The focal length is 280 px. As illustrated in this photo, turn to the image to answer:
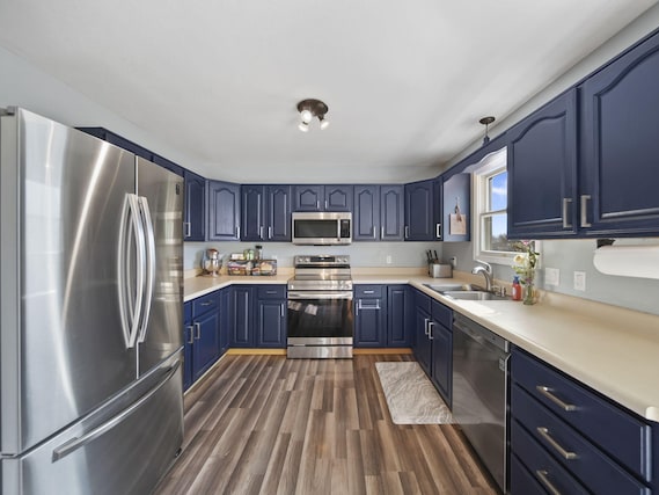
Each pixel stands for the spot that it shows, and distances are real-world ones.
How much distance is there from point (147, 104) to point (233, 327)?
2368 mm

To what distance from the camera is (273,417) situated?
216 centimetres

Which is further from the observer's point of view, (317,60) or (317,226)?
(317,226)

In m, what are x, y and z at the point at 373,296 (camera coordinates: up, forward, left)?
(-0.58, 3.31, -0.53)

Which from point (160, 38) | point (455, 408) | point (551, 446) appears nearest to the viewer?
point (551, 446)

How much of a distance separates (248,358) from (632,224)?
11.1ft

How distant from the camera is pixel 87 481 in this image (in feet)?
3.71

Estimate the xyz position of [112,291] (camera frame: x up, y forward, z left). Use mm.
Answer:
(-188, 1243, 921)

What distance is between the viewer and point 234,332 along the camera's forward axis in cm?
338

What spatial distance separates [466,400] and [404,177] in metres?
2.87

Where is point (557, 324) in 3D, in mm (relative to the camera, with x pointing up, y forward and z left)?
(-395, 1393, -1181)

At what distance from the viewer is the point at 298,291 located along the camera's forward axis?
3.30 metres

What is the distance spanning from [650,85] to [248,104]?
2.16m

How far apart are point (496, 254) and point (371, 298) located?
1.41 meters

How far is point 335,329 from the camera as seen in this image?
129 inches

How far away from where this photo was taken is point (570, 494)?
0.96 m

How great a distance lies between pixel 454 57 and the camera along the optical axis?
1529mm

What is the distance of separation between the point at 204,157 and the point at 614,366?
4.00 metres

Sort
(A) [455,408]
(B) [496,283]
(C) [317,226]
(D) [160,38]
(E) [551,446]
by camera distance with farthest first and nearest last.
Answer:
(C) [317,226] > (B) [496,283] > (A) [455,408] > (D) [160,38] > (E) [551,446]

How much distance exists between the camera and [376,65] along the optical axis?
5.34ft

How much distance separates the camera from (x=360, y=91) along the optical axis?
1.90 m

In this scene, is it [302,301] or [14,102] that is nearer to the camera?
[14,102]

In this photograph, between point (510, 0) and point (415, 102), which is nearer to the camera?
point (510, 0)
